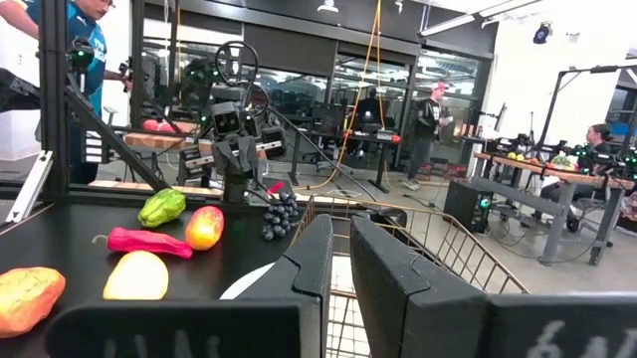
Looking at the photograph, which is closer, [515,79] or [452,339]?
[452,339]

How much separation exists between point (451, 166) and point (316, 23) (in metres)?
2.928

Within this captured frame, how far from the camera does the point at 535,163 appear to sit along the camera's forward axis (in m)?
3.041

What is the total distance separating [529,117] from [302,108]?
308.9 cm

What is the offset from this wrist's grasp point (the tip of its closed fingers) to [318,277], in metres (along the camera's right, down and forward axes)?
(-0.010, 0.002, -0.043)

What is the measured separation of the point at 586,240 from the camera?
306.8cm

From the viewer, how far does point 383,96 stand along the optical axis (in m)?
4.834

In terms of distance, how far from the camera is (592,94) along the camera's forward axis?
3424 mm

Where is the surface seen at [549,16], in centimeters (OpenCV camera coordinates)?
(310.8, -215.1, 428.2)

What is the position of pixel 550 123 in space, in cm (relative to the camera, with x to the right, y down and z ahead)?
(254.8, -58.6, 350.1)

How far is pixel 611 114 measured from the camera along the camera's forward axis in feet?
11.995

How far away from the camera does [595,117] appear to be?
3433mm

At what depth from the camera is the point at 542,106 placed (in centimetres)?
421.6

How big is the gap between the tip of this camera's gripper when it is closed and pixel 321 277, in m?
0.044

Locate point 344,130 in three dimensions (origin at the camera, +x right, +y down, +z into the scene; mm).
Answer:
(363, -612, 4249)

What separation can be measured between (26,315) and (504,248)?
11.730ft

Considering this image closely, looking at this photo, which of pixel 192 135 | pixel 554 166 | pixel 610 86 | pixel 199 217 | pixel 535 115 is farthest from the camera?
pixel 535 115

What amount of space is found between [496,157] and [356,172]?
203.3 cm

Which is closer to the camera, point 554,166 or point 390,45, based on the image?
point 554,166

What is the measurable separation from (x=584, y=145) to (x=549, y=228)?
810 millimetres

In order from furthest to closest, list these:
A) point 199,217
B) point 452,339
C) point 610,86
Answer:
point 610,86, point 199,217, point 452,339

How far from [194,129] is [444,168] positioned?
13.410 ft

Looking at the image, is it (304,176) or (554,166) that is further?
(304,176)

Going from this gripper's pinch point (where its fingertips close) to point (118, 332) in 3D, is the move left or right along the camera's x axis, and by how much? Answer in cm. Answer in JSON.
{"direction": "left", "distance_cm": 3.2}

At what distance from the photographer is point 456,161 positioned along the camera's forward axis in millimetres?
5029

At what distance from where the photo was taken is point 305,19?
449.5 centimetres

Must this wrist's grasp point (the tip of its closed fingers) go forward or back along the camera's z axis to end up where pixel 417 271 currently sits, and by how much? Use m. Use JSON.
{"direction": "back", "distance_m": 0.042}
